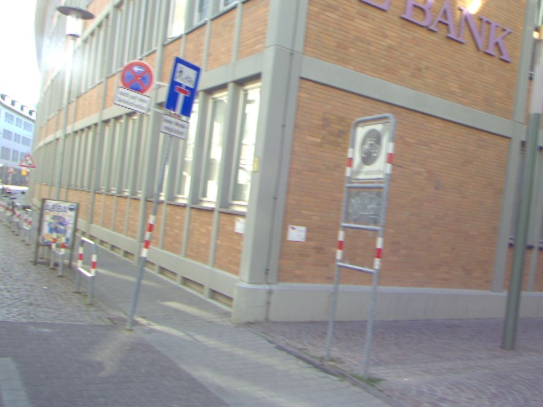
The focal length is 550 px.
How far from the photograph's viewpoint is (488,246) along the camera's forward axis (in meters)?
10.3

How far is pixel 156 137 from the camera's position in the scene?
12.3 meters

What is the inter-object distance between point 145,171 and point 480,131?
6969mm

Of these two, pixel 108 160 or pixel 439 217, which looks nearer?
pixel 439 217

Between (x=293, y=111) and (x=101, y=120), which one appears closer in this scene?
(x=293, y=111)

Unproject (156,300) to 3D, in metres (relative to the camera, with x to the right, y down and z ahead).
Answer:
(-1.76, 1.45, 8.69)

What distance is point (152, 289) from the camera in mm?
9563

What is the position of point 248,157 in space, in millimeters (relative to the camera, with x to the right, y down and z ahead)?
(-340, -673, 8602)

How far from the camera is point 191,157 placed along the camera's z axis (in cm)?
1024

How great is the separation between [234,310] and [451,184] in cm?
459

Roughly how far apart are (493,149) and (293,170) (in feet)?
14.6

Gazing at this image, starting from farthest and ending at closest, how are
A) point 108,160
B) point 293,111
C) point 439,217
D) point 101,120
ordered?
point 101,120 → point 108,160 → point 439,217 → point 293,111

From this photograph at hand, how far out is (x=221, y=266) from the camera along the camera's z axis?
8769 mm

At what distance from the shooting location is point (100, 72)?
17.9 metres

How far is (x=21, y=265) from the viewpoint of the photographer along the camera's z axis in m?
10.8

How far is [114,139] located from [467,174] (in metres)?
9.77

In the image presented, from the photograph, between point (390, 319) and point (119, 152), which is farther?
point (119, 152)

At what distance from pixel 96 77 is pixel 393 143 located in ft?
51.0

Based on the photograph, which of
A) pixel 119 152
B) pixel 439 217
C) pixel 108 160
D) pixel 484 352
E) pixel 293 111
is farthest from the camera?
pixel 108 160

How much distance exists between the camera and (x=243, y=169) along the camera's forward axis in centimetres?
873

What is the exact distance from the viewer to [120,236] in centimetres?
1374

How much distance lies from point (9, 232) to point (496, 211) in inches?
541

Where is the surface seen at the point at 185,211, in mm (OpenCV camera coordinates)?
(-1553, 136, 10309)
